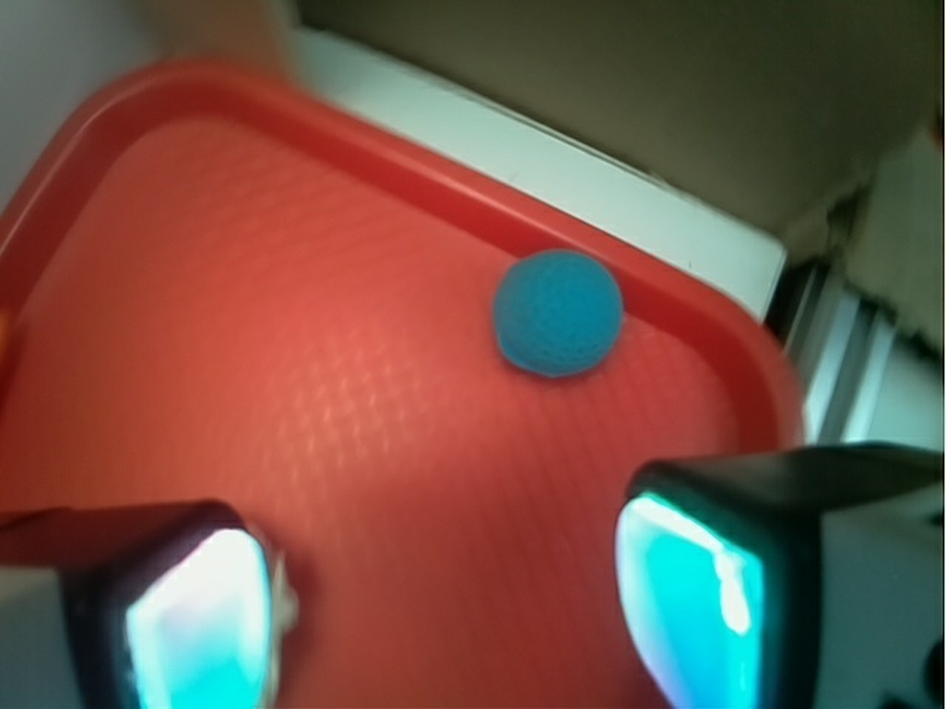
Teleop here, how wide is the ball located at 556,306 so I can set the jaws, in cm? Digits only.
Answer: 3.9
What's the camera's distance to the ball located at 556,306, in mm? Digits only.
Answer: 142
